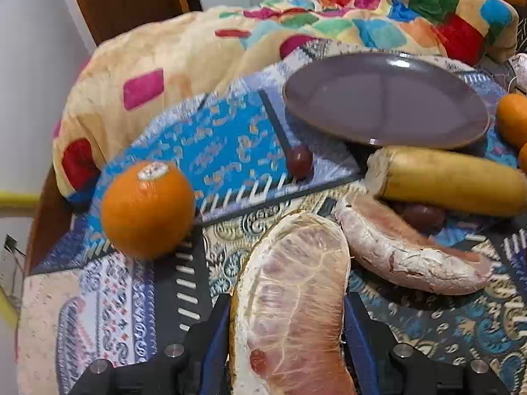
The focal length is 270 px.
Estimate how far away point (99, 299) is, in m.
0.154
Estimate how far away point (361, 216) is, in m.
0.137
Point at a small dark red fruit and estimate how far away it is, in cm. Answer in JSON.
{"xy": [300, 159], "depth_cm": 17.6}
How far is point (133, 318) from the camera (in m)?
0.143
